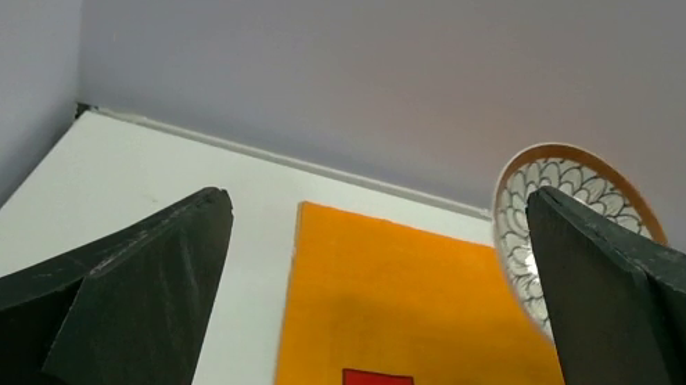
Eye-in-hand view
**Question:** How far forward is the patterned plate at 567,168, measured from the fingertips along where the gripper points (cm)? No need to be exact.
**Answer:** 22

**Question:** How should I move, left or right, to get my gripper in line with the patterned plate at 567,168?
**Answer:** right

